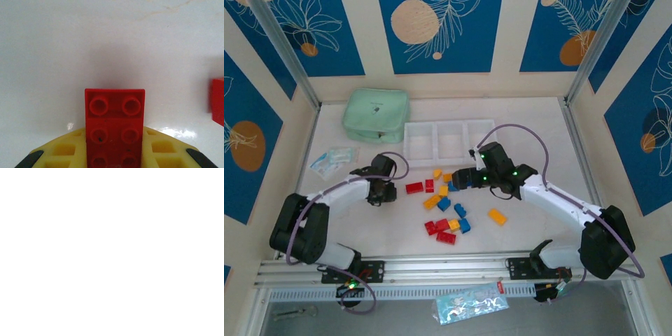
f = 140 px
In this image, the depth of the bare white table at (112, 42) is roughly 9.5 centimetres.
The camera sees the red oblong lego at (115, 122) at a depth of 7.1 centimetres.
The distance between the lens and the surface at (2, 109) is 10.2 centimetres.
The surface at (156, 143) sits 6.9 centimetres from the camera.
